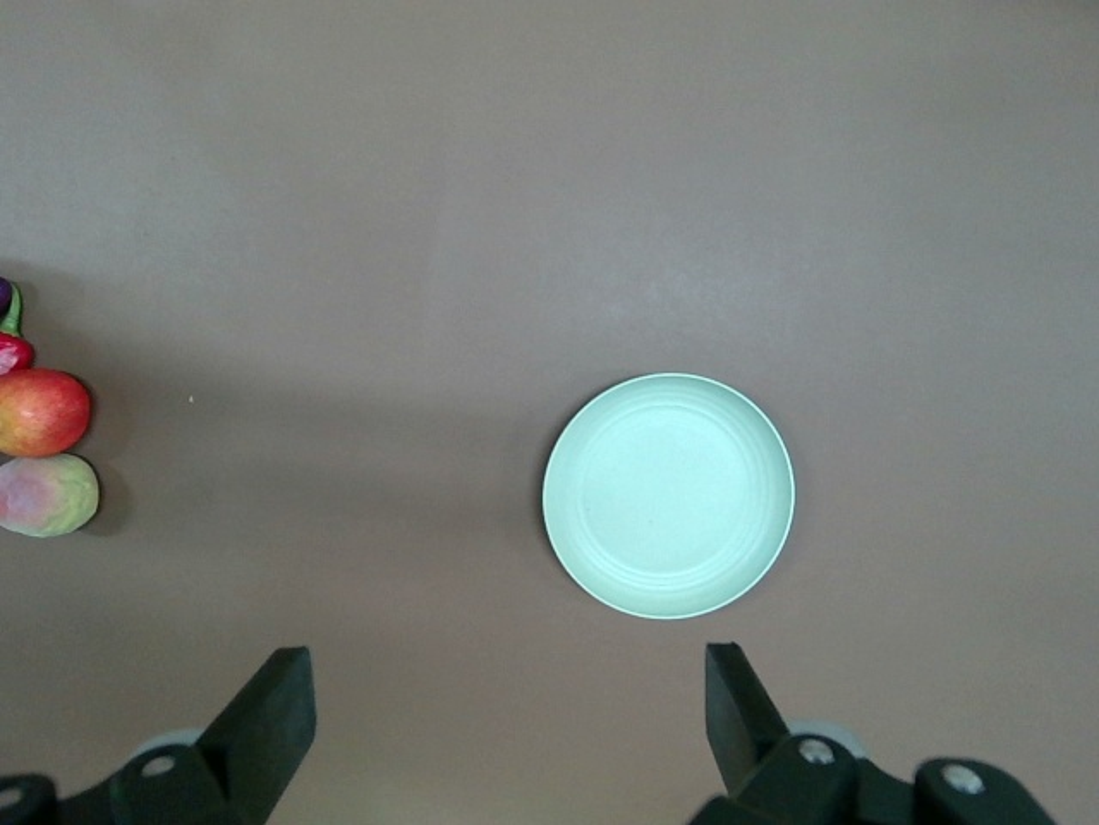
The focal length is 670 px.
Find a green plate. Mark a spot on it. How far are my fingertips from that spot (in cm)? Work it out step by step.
Where the fingertips would meet: at (509, 657), depth ~ 16.4 cm
Green plate: at (670, 476), depth ~ 60.8 cm
Ahead = object depth - fingertip depth = 60.8 - 16.4 = 44.4 cm
Right of the fingertips ~ 11.7 cm
Down from the fingertips ~ -0.3 cm
Total distance = sqrt(ahead**2 + right**2 + down**2) = sqrt(44.4**2 + 11.7**2 + (-0.3)**2) = 45.9 cm
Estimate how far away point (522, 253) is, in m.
0.593
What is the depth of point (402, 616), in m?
0.633
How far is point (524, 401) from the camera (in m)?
0.608
